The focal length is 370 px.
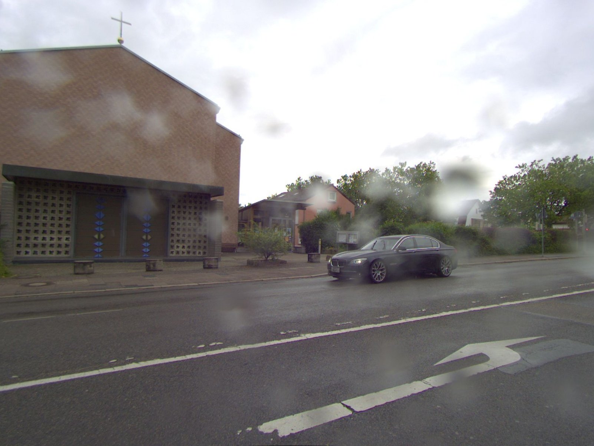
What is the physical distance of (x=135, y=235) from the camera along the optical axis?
18871 millimetres

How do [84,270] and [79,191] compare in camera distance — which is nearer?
[84,270]

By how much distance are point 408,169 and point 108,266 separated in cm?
5770

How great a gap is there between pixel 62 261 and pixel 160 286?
7.93 metres

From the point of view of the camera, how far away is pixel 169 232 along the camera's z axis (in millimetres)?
19774

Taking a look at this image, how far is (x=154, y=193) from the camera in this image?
1922 centimetres

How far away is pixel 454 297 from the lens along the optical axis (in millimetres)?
7848

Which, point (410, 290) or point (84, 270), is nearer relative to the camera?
point (410, 290)

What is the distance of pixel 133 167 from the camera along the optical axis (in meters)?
22.1

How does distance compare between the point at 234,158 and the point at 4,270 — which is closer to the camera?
the point at 4,270

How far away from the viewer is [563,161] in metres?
50.3

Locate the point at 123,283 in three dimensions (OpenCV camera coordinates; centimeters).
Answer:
(-494, 164, 1034)

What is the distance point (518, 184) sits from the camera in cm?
5349

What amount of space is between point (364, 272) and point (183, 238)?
1189 centimetres

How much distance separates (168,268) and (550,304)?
11.4 meters

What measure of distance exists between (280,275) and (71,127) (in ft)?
52.1

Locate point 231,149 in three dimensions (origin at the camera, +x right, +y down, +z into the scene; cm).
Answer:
(-506, -547, 2838)

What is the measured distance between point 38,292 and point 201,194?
40.2 ft

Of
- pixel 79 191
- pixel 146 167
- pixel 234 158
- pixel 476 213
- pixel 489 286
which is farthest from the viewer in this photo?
pixel 476 213

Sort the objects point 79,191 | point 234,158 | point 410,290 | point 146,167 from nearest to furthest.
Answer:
point 410,290
point 79,191
point 146,167
point 234,158

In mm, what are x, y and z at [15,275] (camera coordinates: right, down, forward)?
(-8365, 1497, 10776)

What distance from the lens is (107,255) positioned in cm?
1750

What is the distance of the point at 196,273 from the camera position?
12327 millimetres
